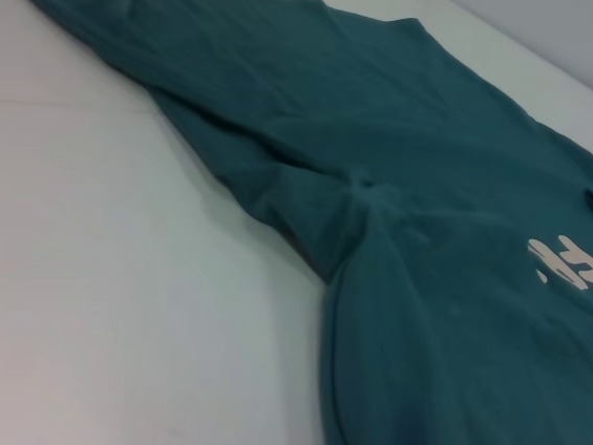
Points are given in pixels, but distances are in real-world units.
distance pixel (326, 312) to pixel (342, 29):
49.4 cm
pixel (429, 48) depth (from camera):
77.9 cm
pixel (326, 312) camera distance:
29.3 cm
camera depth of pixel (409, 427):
23.7 cm
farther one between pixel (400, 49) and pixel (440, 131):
pixel (400, 49)
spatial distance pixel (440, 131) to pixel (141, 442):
41.3 cm
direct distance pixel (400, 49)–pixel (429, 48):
6.0 cm
